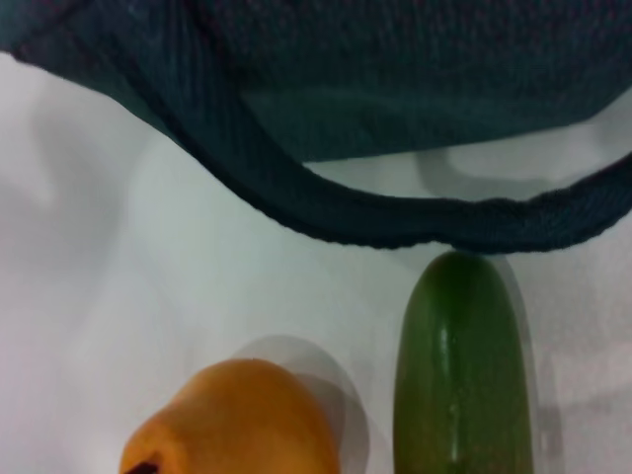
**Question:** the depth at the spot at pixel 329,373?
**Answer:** 26.8 centimeters

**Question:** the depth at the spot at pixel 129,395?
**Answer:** 29.2 centimeters

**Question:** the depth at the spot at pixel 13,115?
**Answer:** 33.6 centimeters

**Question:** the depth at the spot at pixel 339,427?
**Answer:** 26.3 centimeters

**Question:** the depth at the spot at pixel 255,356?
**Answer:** 27.8 centimeters

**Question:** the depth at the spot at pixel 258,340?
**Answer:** 28.0 centimeters

